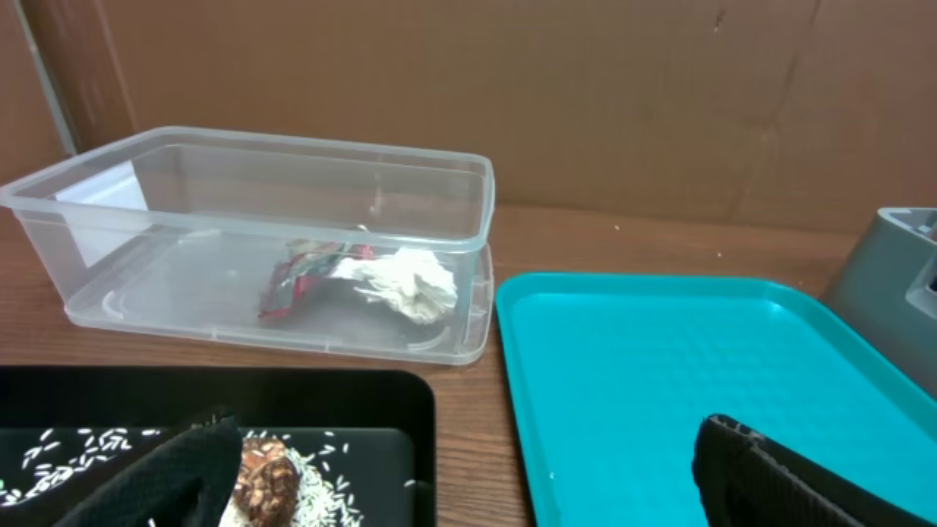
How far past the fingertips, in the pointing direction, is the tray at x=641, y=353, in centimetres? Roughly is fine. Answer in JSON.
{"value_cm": 23}
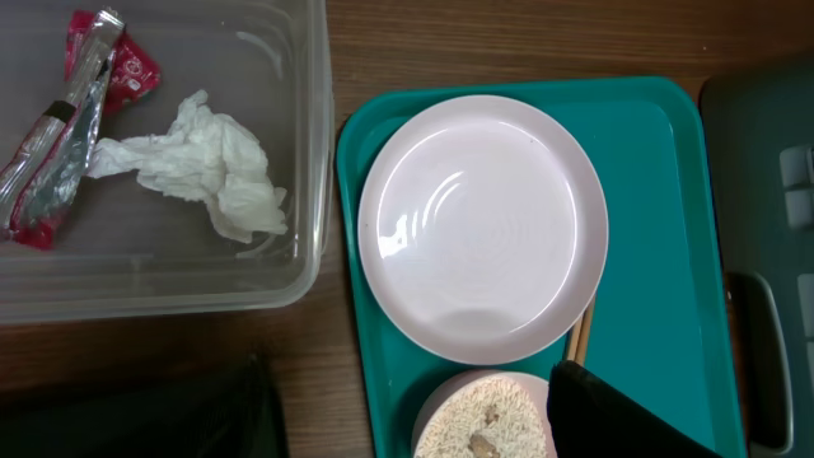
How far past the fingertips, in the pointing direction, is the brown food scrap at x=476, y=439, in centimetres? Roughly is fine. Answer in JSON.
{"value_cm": 12}
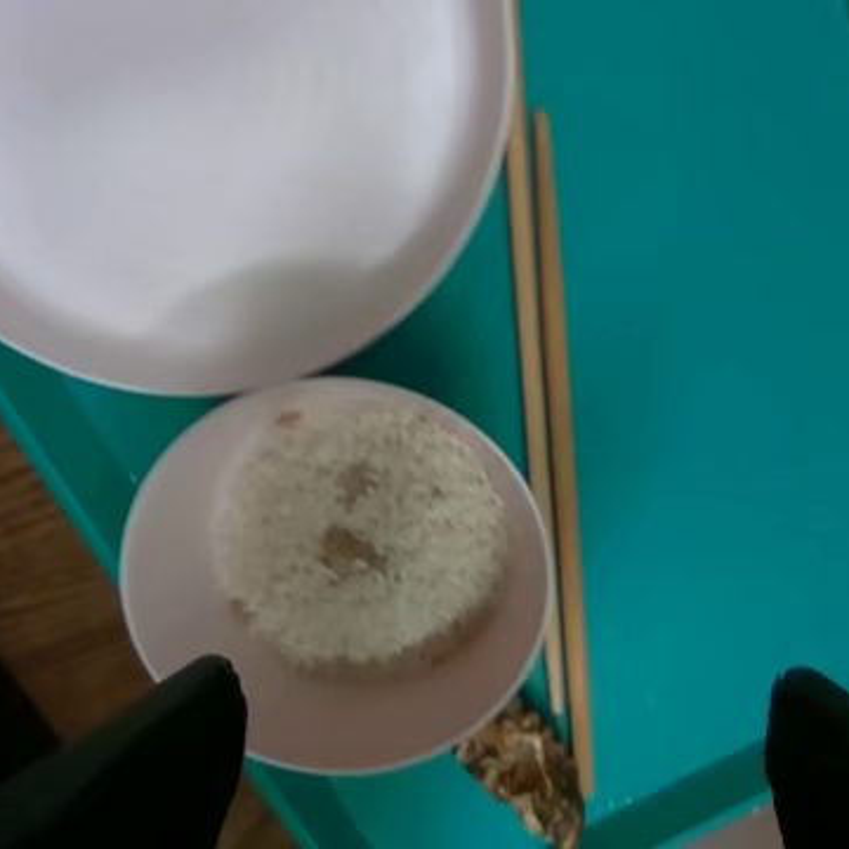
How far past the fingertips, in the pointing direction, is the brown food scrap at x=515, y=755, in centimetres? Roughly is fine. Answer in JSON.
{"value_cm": 12}
